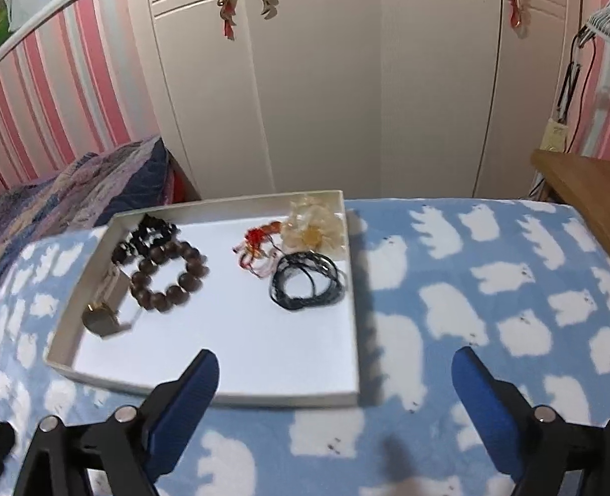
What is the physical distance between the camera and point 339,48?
805 millimetres

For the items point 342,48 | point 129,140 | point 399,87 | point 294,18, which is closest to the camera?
point 294,18

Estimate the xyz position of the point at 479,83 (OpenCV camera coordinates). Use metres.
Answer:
(0.571, -0.569, 0.812)

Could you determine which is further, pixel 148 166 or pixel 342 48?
pixel 148 166

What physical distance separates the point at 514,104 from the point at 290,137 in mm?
832

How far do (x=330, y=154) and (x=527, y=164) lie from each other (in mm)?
819

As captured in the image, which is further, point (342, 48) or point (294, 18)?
point (342, 48)

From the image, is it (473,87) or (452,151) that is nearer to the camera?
(473,87)

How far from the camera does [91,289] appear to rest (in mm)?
325

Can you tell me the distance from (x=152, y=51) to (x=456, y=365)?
1142 mm

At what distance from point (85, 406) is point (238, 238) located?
267 mm

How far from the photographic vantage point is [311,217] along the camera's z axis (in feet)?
1.093

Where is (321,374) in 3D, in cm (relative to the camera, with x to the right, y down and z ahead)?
(1.2, 10.4, 24.0)

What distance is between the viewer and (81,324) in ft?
0.970

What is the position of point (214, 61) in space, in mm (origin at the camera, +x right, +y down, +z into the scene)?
(-302, -598, 831)

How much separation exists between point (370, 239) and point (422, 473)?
0.246 meters

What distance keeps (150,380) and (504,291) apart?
361 mm

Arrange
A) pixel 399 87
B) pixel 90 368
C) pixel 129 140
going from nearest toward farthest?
1. pixel 90 368
2. pixel 399 87
3. pixel 129 140

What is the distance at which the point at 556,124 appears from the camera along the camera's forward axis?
67.5cm

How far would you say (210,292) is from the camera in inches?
12.40

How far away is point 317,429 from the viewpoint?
209 mm

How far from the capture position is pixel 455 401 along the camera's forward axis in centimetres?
20.4

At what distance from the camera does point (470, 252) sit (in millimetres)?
308
